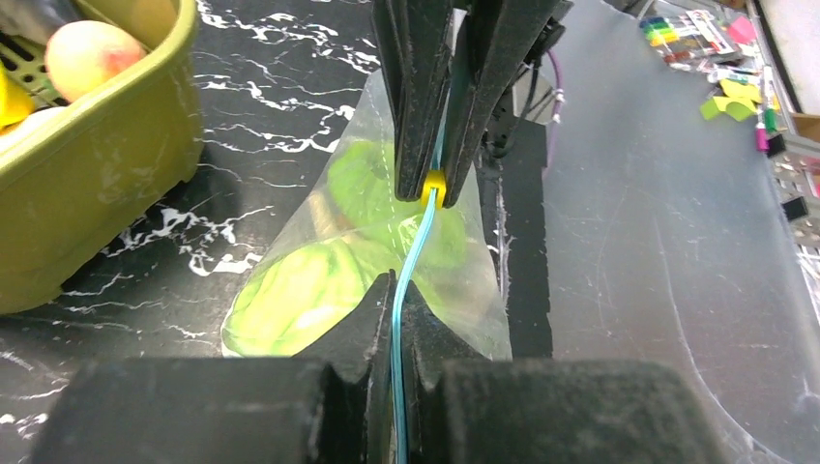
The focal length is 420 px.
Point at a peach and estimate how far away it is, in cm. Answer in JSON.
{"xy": [92, 53], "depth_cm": 31.2}
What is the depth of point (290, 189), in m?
0.411
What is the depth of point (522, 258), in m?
0.445
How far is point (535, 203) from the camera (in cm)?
47.7
